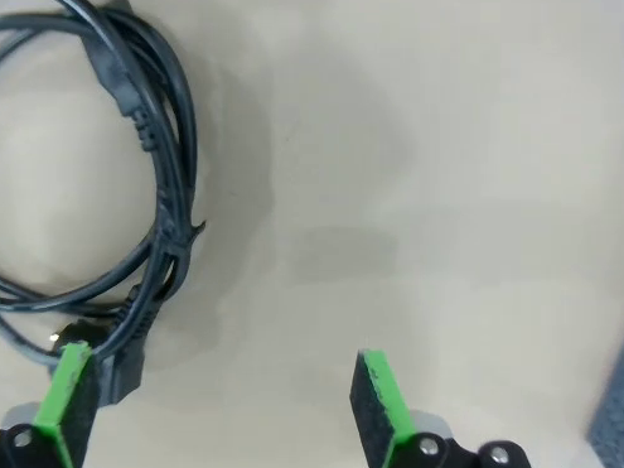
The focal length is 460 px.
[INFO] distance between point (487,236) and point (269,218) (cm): 10.2
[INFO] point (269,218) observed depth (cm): 19.2
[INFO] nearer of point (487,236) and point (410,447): point (410,447)
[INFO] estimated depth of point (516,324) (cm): 22.6
